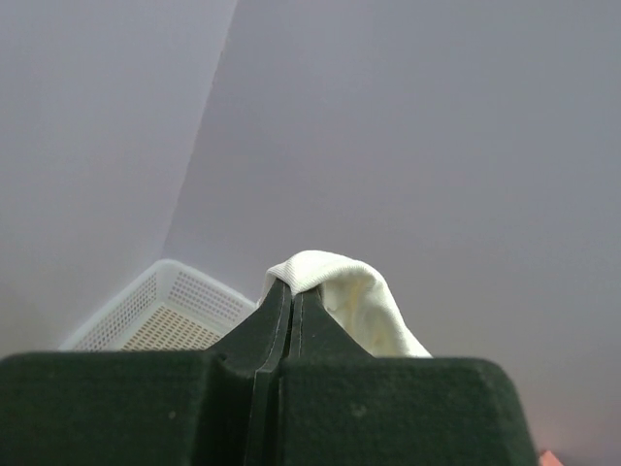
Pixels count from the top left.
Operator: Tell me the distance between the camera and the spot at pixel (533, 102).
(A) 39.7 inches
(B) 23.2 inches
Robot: B
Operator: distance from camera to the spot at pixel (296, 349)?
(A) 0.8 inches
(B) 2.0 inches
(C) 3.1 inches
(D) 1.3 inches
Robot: C
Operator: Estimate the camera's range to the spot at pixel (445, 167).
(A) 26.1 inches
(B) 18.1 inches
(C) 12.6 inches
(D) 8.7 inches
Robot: A
